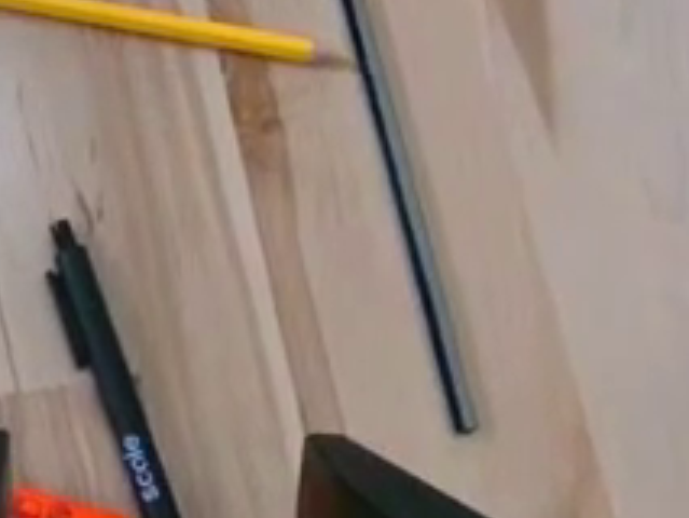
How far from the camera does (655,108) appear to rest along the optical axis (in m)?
0.388

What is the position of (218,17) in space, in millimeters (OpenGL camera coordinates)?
(-41, 77, -340)

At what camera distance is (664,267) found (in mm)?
372

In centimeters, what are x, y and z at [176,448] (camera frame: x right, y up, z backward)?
(-4.8, -5.4, -29.7)

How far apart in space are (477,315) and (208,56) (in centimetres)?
11.6

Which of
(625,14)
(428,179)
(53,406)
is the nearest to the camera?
(53,406)

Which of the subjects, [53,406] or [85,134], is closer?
[53,406]

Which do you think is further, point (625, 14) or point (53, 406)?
point (625, 14)

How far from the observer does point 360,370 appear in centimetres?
32.5

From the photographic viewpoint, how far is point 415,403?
32.9 cm

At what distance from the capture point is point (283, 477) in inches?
12.09

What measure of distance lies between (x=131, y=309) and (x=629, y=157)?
176mm

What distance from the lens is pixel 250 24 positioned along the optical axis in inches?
13.52

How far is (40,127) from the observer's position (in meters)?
0.308

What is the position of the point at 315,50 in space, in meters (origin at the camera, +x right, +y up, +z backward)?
(-0.011, 0.067, -0.349)

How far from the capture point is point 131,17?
1.061 feet

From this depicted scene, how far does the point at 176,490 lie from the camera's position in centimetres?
29.4

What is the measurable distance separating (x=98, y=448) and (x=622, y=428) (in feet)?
0.541

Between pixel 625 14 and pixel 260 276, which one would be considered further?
pixel 625 14

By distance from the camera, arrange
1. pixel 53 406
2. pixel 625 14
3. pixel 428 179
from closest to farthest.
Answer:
1. pixel 53 406
2. pixel 428 179
3. pixel 625 14

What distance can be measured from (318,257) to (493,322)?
0.192 feet

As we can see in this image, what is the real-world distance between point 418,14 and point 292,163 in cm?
7.1

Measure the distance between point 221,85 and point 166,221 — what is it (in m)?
0.049
